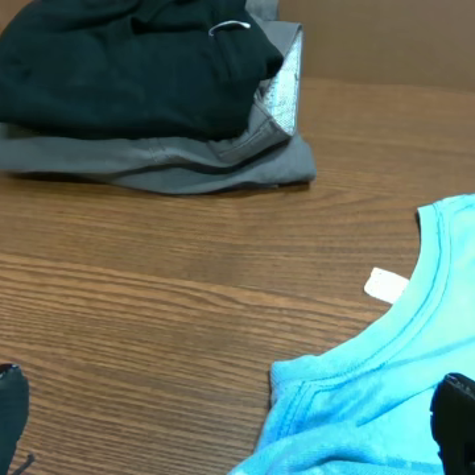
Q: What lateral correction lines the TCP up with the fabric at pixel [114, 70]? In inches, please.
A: 3.6 in left, more or less.
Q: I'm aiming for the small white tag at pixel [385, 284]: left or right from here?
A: Right.
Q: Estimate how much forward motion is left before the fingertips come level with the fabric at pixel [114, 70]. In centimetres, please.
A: It's 27.6 cm.
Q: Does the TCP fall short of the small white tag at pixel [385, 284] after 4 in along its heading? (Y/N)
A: Y.
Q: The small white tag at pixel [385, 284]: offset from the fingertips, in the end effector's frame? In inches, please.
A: You'd move 4.0 in right, 3.1 in down and 6.7 in forward.
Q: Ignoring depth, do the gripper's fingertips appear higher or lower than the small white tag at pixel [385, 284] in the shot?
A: The gripper's fingertips are lower in the shot.
